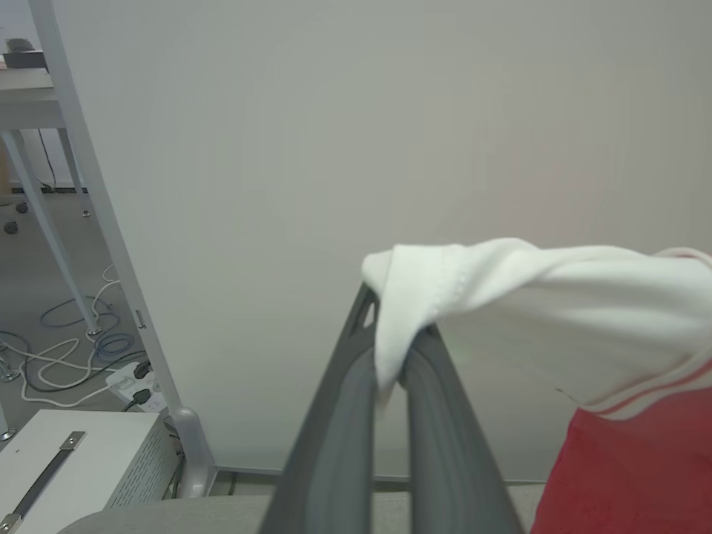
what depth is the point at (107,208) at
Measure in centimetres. 47.5 cm
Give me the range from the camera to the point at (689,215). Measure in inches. 15.1 in
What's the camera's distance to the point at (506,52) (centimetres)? 32.7 cm
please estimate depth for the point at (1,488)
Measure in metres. 0.594 m
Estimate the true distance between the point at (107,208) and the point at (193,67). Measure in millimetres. 226 mm
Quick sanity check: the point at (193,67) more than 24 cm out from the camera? yep
